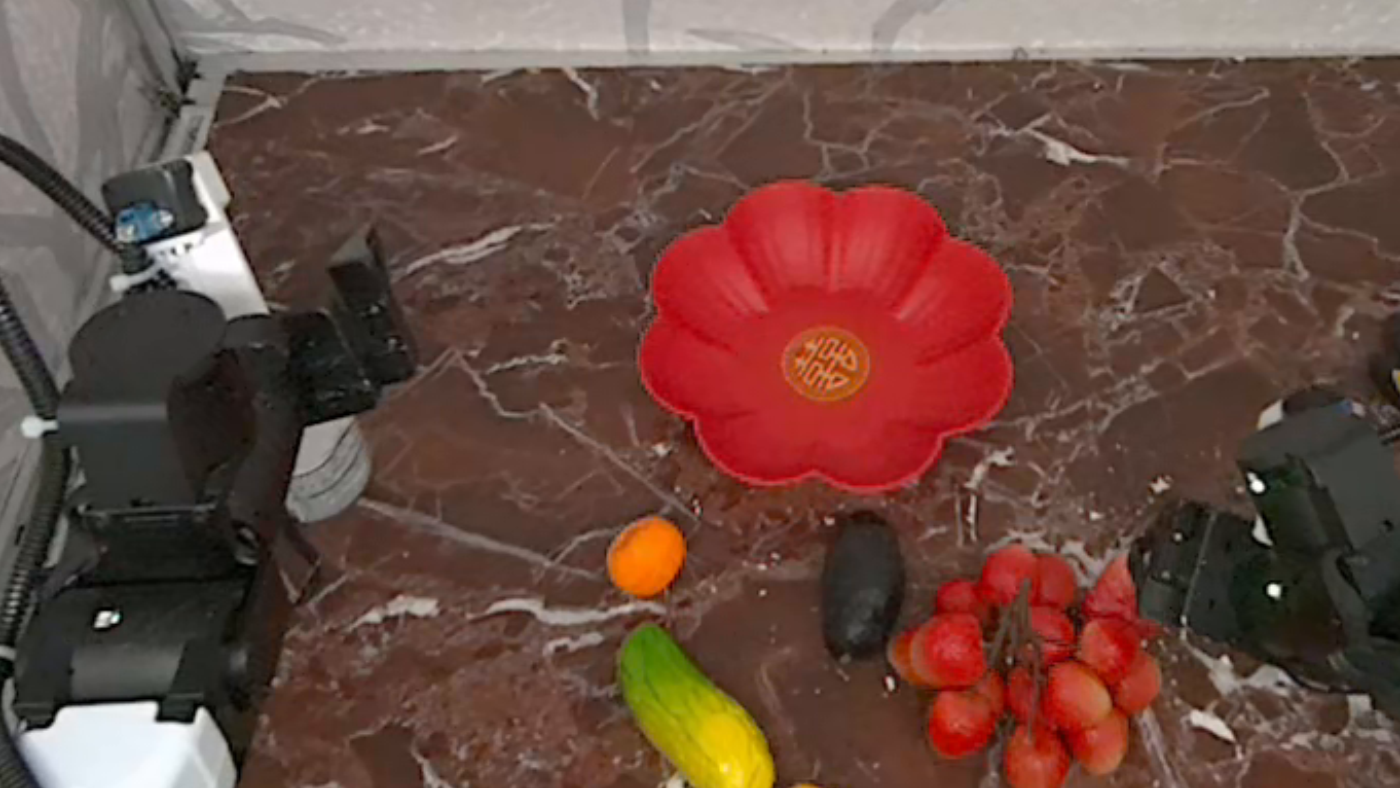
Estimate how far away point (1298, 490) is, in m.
0.697
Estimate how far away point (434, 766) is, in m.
0.878
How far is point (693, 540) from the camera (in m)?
0.968
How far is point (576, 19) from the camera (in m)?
1.249
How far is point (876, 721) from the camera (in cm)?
89.9
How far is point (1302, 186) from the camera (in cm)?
116.5
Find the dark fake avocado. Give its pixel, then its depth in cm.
(864, 558), 92.6 cm
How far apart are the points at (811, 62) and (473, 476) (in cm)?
44.8
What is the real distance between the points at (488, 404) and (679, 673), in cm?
25.5
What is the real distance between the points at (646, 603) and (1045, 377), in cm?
31.5
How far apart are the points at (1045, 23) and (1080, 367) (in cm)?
32.6
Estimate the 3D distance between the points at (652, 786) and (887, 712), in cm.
14.3
